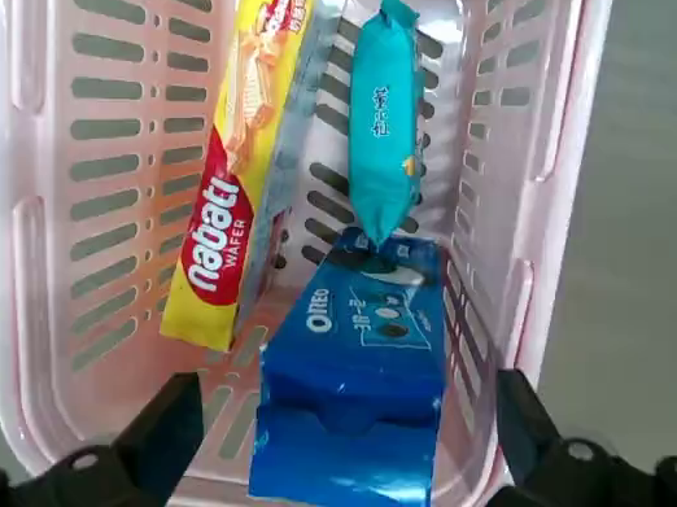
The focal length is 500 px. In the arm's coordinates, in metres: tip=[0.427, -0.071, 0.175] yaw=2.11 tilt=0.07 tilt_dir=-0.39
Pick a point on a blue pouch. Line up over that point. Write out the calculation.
Blue pouch: at (353, 405)
Going straight down, the gripper lands at: (352, 373)
Offset right in the image ~ 0.001 m
Offset up in the image ~ -0.010 m
Image right, in the arm's axes = (cos(yaw), sin(yaw)) = (cos(2.11), sin(2.11)) = (-0.513, 0.858)
Image up, in the arm's axes = (-sin(yaw), cos(yaw)) = (-0.858, -0.513)
Move = offset right * image right + offset up * image up = 0.001 * (-0.513, 0.858) + (-0.010) * (-0.858, -0.513) = (0.008, 0.006) m
New position = tip + move = (0.427, -0.071) + (0.008, 0.006) = (0.435, -0.065) m
Length of the move = sqrt(0.008**2 + 0.006**2) = 0.010 m
Lined up before moving (within 0.02 m)? 0.010 < 0.02, so yes
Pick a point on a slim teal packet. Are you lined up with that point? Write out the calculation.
Slim teal packet: at (388, 138)
Going straight down, the gripper lands at: (352, 373)
Offset right in the image ~ 0.006 m
Offset up in the image ~ 0.068 m
Image right, in the arm's axes = (cos(yaw), sin(yaw)) = (cos(2.11), sin(2.11)) = (-0.513, 0.858)
Image up, in the arm's axes = (-sin(yaw), cos(yaw)) = (-0.858, -0.513)
Move = offset right * image right + offset up * image up = 0.006 * (-0.513, 0.858) + 0.068 * (-0.858, -0.513) = (-0.061, -0.030) m
New position = tip + move = (0.427, -0.071) + (-0.061, -0.030) = (0.366, -0.101) m
Length of the move = sqrt((-0.061)**2 + (-0.030)**2) = 0.068 m
Lined up (within 0.02 m)? 0.068 >= 0.02, so no
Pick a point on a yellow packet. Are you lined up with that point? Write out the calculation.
Yellow packet: at (241, 204)
Going straight down, the gripper lands at: (352, 373)
Offset right in the image ~ -0.058 m
Offset up in the image ~ 0.039 m
Image right, in the arm's axes = (cos(yaw), sin(yaw)) = (cos(2.11), sin(2.11)) = (-0.513, 0.858)
Image up, in the arm's axes = (-sin(yaw), cos(yaw)) = (-0.858, -0.513)
Move = offset right * image right + offset up * image up = -0.058 * (-0.513, 0.858) + 0.039 * (-0.858, -0.513) = (-0.004, -0.070) m
New position = tip + move = (0.427, -0.071) + (-0.004, -0.070) = (0.423, -0.141) m
Length of the move = sqrt((-0.004)**2 + (-0.070)**2) = 0.070 m
Lined up (within 0.02 m)? 0.070 >= 0.02, so no
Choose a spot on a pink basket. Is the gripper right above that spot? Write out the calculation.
Pink basket: at (40, 145)
Going straight down, the gripper lands at: (352, 373)
Offset right in the image ~ -0.117 m
Offset up in the image ~ 0.069 m
Image right, in the arm's axes = (cos(yaw), sin(yaw)) = (cos(2.11), sin(2.11)) = (-0.513, 0.858)
Image up, in the arm's axes = (-sin(yaw), cos(yaw)) = (-0.858, -0.513)
Move = offset right * image right + offset up * image up = -0.117 * (-0.513, 0.858) + 0.069 * (-0.858, -0.513) = (0.001, -0.136) m
New position = tip + move = (0.427, -0.071) + (0.001, -0.136) = (0.428, -0.207) m
Length of the move = sqrt(0.001**2 + (-0.136)**2) = 0.136 m
Lined up (within 0.02 m)? 0.136 >= 0.02, so no
